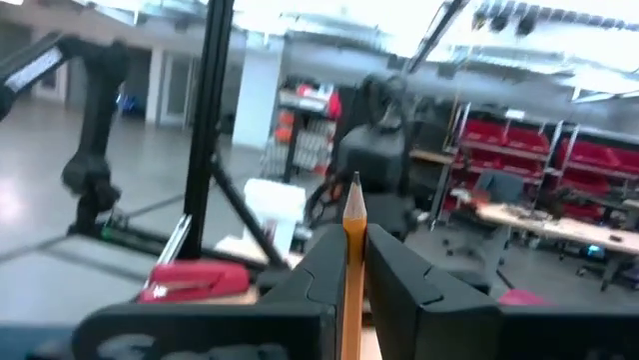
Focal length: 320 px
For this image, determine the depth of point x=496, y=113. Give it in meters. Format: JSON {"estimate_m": 4.118}
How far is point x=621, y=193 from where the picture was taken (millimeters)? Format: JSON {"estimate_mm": 3624}
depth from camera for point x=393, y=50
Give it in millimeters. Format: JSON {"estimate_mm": 4418}
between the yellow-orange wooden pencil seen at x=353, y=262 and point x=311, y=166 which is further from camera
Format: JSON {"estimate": "point x=311, y=166"}
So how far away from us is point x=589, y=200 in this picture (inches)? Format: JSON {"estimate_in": 133.4}
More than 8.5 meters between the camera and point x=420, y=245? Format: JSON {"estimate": false}
